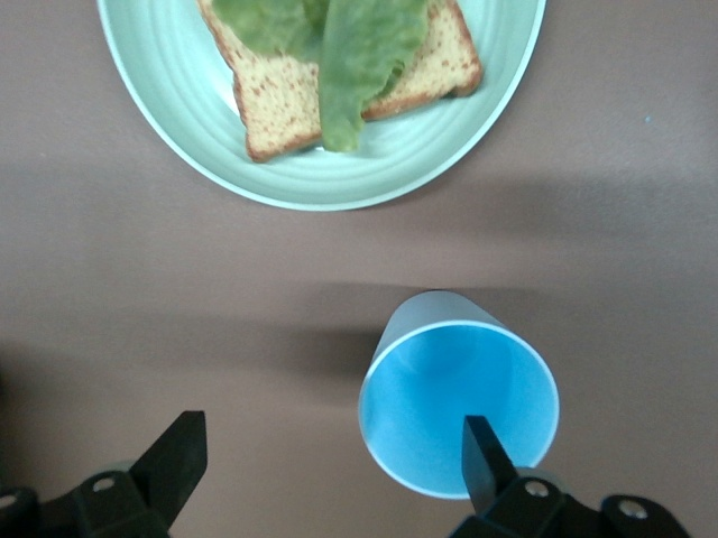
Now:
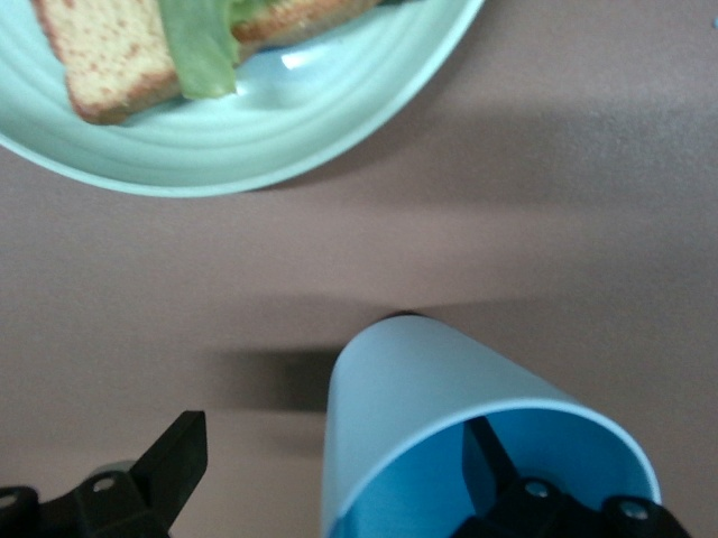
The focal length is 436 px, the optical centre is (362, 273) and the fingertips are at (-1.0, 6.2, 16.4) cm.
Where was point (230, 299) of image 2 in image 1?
[318, 286]
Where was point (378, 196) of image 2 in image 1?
[430, 217]
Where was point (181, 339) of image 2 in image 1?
[278, 313]
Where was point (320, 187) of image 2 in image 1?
[392, 210]
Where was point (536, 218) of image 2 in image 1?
[534, 235]
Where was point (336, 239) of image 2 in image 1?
[399, 245]
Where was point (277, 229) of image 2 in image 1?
[359, 237]
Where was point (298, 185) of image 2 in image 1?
[377, 208]
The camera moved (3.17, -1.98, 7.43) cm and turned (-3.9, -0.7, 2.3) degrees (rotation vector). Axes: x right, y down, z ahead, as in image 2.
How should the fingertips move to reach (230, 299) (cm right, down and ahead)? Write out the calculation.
In image 1: (318, 286)
Lens distortion: small
Corrected for the turn = (318, 286) rotated by (3.9, 0.7, -2.3) degrees = (323, 258)
Parallax in x = 323 - 230 = 93 px
Pixels from centre = 323 - 362 = -39 px
Depth = (focal length · move right - pixels from centre · move ahead) / parallax = (436 · 3.17 - (-39) · 7.43) / 93 = (1382.12 - (-289.77)) / 93 = 1671.89 / 93 = 18.0 cm
Right of the camera = (x - centre x) · depth / focal length = (230 - 362) · 18.0 / 436 = -5.4 cm
Down from the camera = (y - centre y) · depth / focal length = (299 - 273) · 18.0 / 436 = 1.1 cm
Offset = (right, down, depth) - fingertips = (-5.4, 1.1, 18.0) - (-1.0, 6.2, 16.4) = (-4.4, -5.1, 1.6) cm
Between the fingers? no
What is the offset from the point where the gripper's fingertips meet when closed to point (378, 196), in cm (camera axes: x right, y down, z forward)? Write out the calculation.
In image 1: (430, 217)
Lens distortion: small
Corrected for the turn = (430, 217) rotated by (3.9, 0.7, -2.3) degrees = (433, 184)
Parallax in x = 433 - 378 = 55 px
Pixels from centre = 433 - 362 = 71 px
Depth = (focal length · move right - pixels from centre · move ahead) / parallax = (436 · 3.17 - 71 · 7.43) / 55 = (1382.12 - 527.53) / 55 = 854.59 / 55 = 15.5 cm
Right of the camera = (x - centre x) · depth / focal length = (378 - 362) · 15.5 / 436 = 0.6 cm
Down from the camera = (y - centre y) · depth / focal length = (196 - 273) · 15.5 / 436 = -2.7 cm
Offset = (right, down, depth) - fingertips = (0.6, -2.7, 15.5) - (-1.0, 6.2, 16.4) = (1.6, -8.9, -0.9) cm
Between the fingers? no
